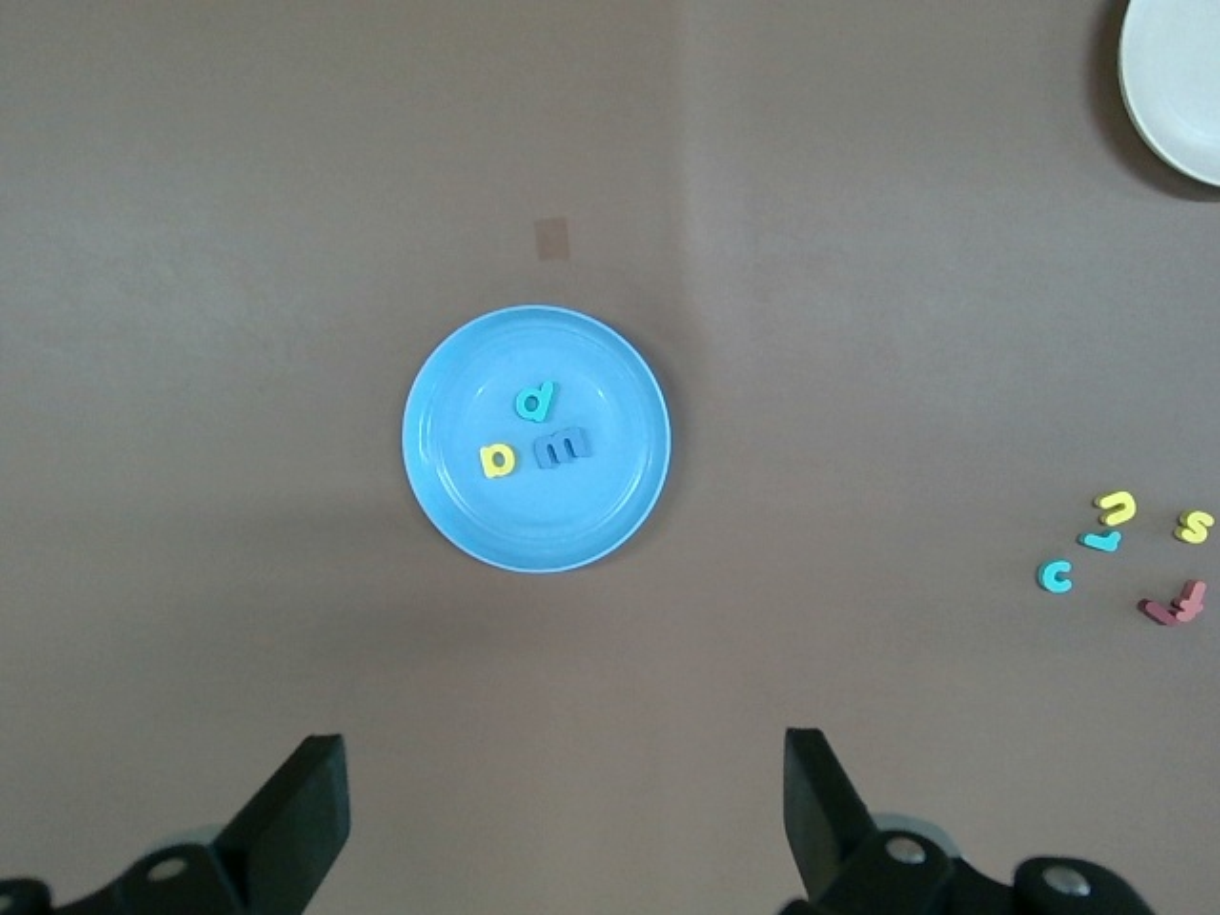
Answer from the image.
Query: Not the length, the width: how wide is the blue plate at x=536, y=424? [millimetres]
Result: Roughly 199 millimetres.
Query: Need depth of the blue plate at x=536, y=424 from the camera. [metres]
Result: Roughly 0.562 metres.
